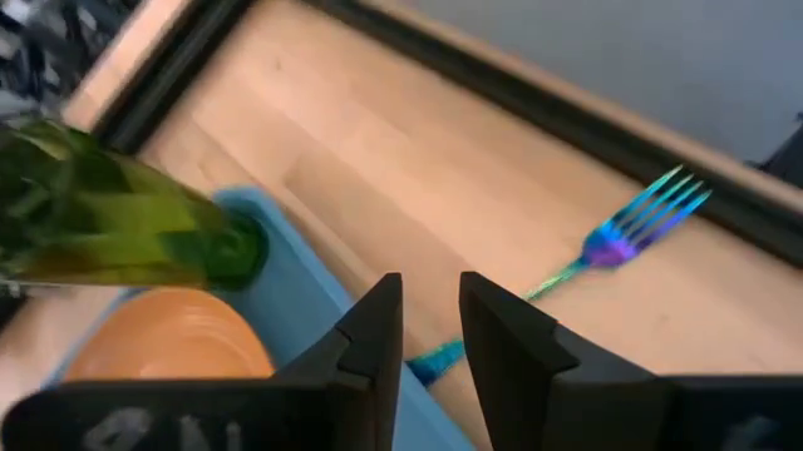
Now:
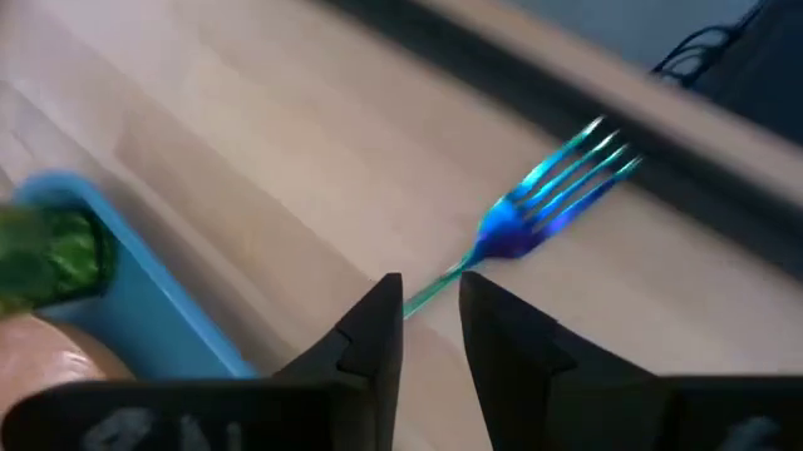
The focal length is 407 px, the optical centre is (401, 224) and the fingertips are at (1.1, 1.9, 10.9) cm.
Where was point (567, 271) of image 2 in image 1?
[654, 280]
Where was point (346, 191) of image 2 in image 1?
[475, 215]
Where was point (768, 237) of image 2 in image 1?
out of view
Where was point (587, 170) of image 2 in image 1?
[666, 204]
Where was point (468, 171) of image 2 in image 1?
[573, 204]
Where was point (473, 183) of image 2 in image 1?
[577, 214]
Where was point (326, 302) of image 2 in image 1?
[449, 300]
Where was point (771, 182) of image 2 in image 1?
out of view
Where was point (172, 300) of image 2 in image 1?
[326, 289]
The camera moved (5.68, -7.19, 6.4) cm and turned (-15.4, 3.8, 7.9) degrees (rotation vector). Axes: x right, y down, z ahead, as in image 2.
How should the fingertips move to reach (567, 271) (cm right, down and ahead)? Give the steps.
In image 1: (654, 280)
Lens distortion: small
With the camera's turn undone = (654, 280) rotated by (15.4, -3.8, -7.9) degrees = (618, 138)
Disparity in y = 138 - 271 = -133 px
Pixels from centre = 138 - 224 = -86 px
Depth = (focal length * move down - pixels from centre * move ahead) / disparity = (407 * (-7.19) - (-86) * 6.4) / (-133) = (-2926.33 - (-550.4)) / (-133) = -2375.93 / (-133) = 17.9 cm
Right of the camera = (x - centre x) * depth / focal length = (567 - 401) * 17.9 / 407 = 7.3 cm
Down from the camera = (y - centre y) * depth / focal length = (271 - 224) * 17.9 / 407 = 2.1 cm
From the fingertips = (right, down, depth) - fingertips = (7.3, 2.1, 17.9) - (1.1, 1.9, 10.9) = (6.2, 0.2, 7.0) cm
Between the fingers? no
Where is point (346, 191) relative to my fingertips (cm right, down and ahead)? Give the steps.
In image 1: (475, 215)
Lens distortion: small
With the camera's turn undone = (475, 215) rotated by (15.4, -3.8, -7.9) degrees = (440, 94)
Disparity in y = 94 - 191 = -97 px
Pixels from centre = 94 - 224 = -130 px
Depth = (focal length * move down - pixels from centre * move ahead) / disparity = (407 * (-7.19) - (-130) * 6.4) / (-97) = (-2926.33 - (-832)) / (-97) = -2094.33 / (-97) = 21.6 cm
Right of the camera = (x - centre x) * depth / focal length = (346 - 401) * 21.6 / 407 = -2.9 cm
Down from the camera = (y - centre y) * depth / focal length = (191 - 224) * 21.6 / 407 = -1.8 cm
From the fingertips = (right, down, depth) - fingertips = (-2.9, -1.8, 21.6) - (1.1, 1.9, 10.9) = (-4.0, -3.7, 10.7) cm
Between the fingers? no
